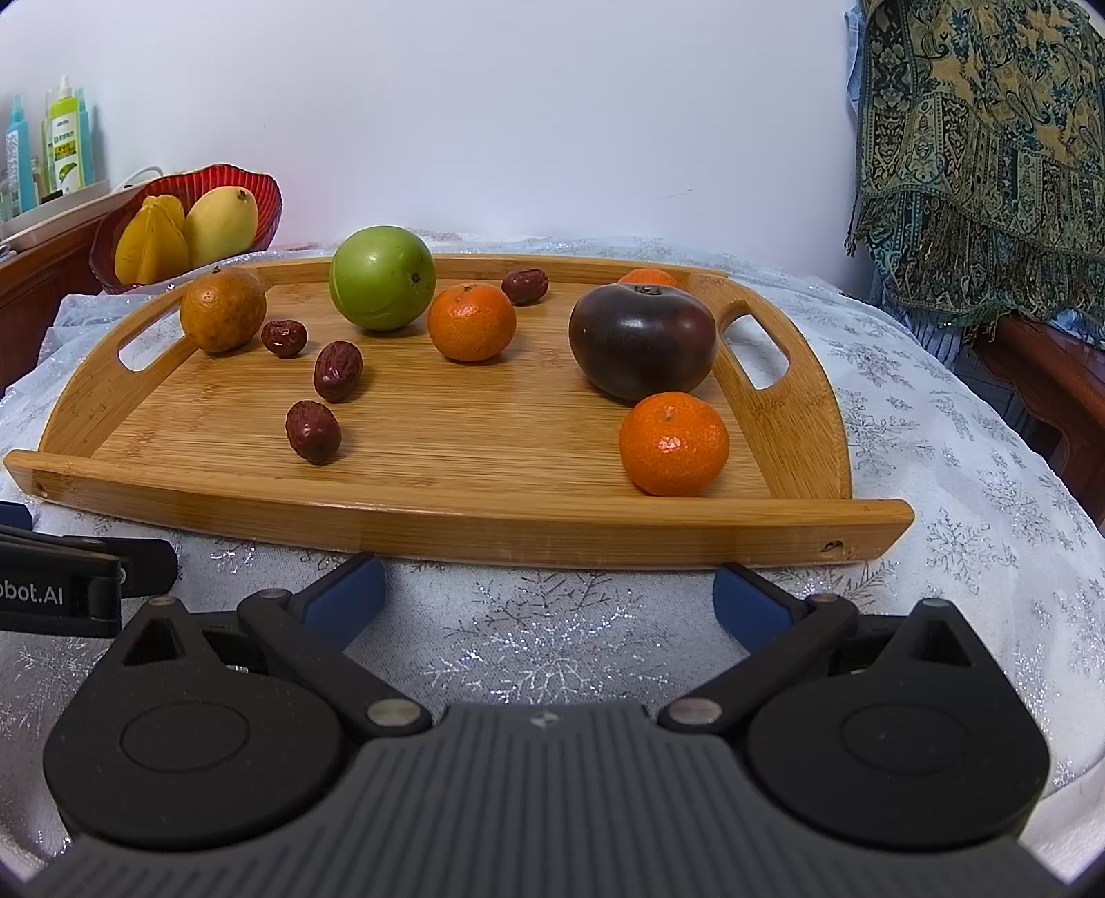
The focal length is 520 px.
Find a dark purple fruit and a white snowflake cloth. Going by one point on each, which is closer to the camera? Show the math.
Dark purple fruit: pixel (639, 341), depth ≈ 20.1 cm
White snowflake cloth: pixel (650, 640), depth ≈ 14.1 cm
Depths: 14.1 < 20.1
Answer: white snowflake cloth
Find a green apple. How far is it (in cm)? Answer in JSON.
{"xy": [381, 272], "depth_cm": 24.0}
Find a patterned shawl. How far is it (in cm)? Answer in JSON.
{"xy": [930, 220], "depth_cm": 42.3}
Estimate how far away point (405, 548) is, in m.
0.152
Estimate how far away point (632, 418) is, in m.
0.173
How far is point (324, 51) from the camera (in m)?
0.471
